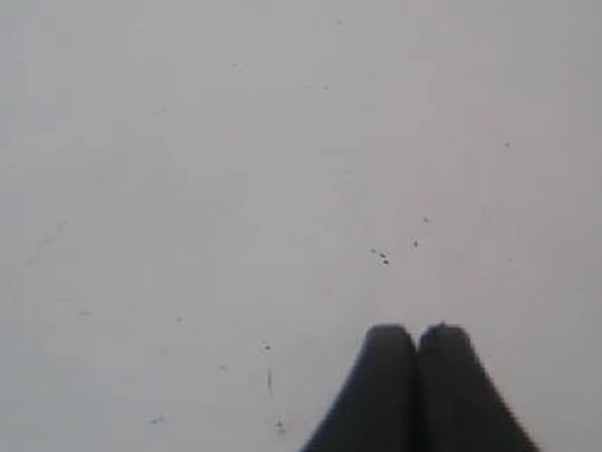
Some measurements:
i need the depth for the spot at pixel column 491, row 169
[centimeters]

37.0

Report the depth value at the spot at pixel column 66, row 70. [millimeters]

373

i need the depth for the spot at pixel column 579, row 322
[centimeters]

31.7

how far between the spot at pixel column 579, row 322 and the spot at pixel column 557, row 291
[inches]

0.6

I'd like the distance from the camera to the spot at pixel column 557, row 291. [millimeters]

326

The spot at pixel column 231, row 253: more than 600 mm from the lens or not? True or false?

False.

